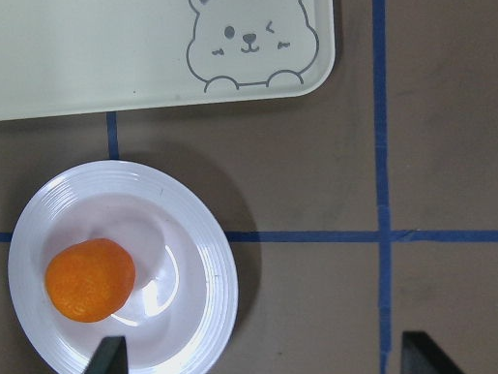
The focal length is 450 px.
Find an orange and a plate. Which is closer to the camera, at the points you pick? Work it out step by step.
Orange: at (92, 274), depth ≈ 37.8 cm
Plate: at (175, 320), depth ≈ 42.8 cm
Depths: 37.8 < 42.8
Closer: orange
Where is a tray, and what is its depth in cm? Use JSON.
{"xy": [50, 32], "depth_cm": 42.9}
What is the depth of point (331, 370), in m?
0.41
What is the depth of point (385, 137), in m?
0.38
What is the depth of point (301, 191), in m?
0.40
